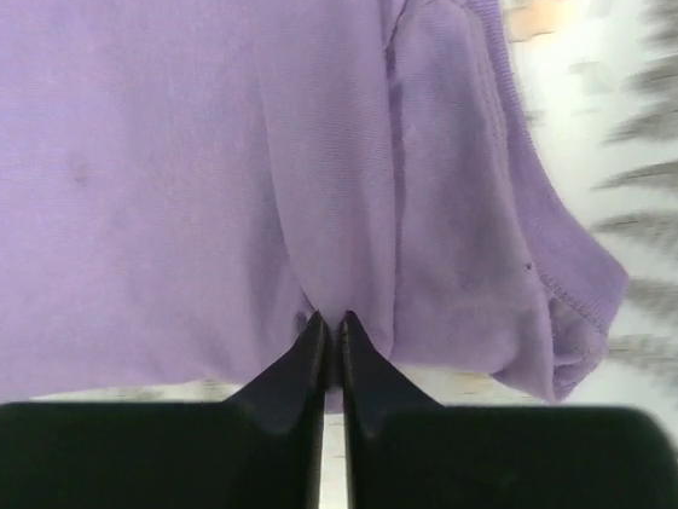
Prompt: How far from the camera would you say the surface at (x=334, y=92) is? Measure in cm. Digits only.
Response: 13.0

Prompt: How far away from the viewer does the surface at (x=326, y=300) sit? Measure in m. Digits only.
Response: 0.142

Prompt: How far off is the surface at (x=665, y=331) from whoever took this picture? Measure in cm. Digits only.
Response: 14.2

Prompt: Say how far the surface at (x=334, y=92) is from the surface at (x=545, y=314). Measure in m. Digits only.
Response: 0.087

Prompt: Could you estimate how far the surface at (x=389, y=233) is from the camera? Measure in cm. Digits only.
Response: 14.1

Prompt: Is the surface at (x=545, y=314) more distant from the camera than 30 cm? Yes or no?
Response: no

